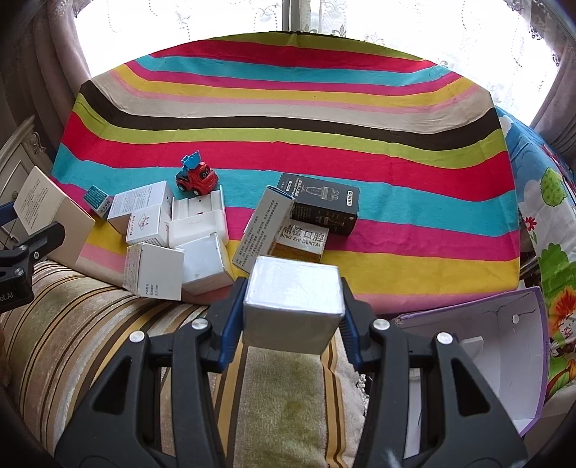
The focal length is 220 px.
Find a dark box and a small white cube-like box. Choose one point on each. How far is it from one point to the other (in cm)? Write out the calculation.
Dark box: pixel (327, 203), depth ≈ 20.8 cm
Small white cube-like box: pixel (295, 307), depth ≈ 8.7 cm
Difference in the image plane ≈ 6.2 cm
Depth difference = 20.8 − 8.7 = 12.1 cm
Total distance = √(difference in the image plane² + depth difference²) = √(6.2² + 12.1²) = 13.6 cm
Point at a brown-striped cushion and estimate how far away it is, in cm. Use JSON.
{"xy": [284, 408], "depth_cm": 9.3}
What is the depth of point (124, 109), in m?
0.36
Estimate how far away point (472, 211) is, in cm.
25.9
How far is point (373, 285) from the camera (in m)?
0.20
